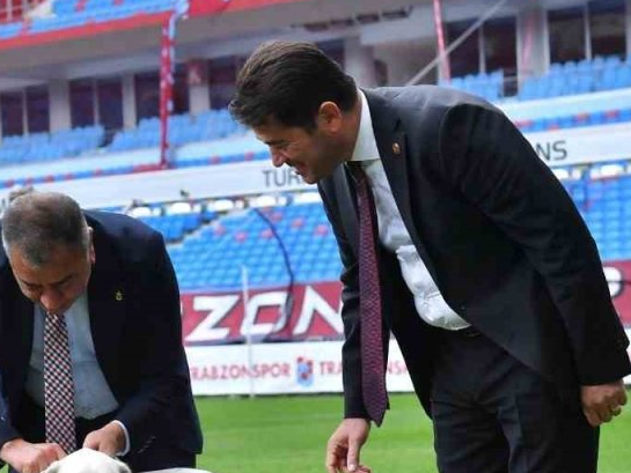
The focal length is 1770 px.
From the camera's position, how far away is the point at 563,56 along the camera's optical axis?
37905mm

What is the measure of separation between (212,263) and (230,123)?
19.2 feet

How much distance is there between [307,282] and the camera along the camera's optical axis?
93.8 feet

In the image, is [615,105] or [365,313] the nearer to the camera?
[365,313]

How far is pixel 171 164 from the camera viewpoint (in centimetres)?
3966

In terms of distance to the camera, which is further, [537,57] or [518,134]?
[537,57]

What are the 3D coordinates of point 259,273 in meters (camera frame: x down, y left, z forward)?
(0.68, 1.02, 32.49)

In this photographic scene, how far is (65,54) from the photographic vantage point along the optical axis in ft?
138

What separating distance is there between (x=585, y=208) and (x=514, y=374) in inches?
1090

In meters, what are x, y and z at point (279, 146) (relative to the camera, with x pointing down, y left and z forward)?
(-0.21, 0.08, 4.12)

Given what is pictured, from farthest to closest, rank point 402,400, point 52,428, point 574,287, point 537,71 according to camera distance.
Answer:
point 537,71 → point 402,400 → point 52,428 → point 574,287

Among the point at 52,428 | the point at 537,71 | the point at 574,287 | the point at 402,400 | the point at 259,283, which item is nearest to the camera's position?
the point at 574,287

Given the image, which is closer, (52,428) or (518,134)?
(518,134)

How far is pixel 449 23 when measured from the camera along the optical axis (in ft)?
129

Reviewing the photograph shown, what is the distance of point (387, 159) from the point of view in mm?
4219

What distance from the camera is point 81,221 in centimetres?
452

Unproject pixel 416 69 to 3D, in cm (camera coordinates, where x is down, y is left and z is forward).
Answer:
(-377, -227, 4052)

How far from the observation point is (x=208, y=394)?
2760cm

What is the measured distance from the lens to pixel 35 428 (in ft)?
16.7

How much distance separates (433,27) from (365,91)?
34898 millimetres

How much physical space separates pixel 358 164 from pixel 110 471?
3.32 ft

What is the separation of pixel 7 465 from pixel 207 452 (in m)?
11.6

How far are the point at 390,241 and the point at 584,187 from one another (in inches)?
1101
